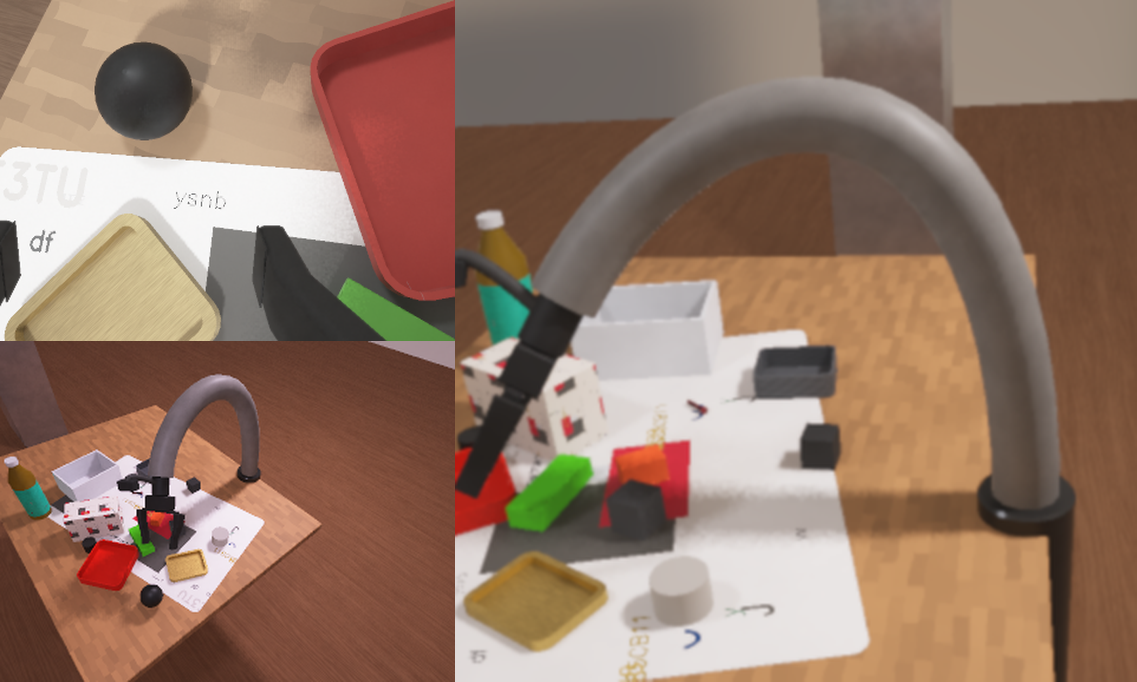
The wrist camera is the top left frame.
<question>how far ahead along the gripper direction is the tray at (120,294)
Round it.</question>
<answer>Around 8 centimeters to go.</answer>
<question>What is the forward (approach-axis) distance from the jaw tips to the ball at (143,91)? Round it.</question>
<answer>The ball at (143,91): 9 centimeters.</answer>
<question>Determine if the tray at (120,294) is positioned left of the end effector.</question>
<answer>Yep.</answer>
